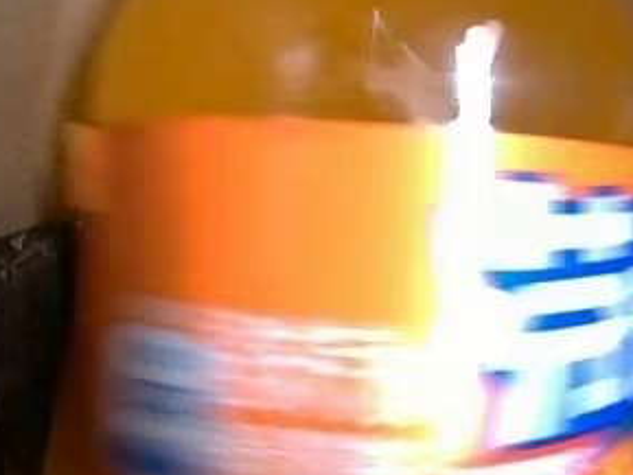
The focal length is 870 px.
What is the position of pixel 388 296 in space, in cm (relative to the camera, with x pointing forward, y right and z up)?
(7.3, 0.6, -0.5)

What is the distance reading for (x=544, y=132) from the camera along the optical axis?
80mm

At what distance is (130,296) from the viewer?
80 mm

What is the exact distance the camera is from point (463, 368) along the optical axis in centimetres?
7.5

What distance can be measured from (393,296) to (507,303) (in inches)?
0.39

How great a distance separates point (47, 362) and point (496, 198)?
0.147 ft

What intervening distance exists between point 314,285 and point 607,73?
0.126 ft

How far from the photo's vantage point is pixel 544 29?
0.275 feet

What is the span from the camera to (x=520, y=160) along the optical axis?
75 millimetres

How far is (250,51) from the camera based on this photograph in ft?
0.261

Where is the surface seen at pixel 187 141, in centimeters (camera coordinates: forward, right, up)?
(7.7, -1.2, 0.9)

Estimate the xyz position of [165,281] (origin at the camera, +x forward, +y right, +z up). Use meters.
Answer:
(0.078, -0.014, -0.004)

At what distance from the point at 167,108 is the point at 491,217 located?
0.032m

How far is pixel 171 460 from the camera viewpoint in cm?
7.8

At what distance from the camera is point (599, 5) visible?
91 mm

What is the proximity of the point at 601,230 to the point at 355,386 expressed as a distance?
0.026 meters

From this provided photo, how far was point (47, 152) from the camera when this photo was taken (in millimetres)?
96
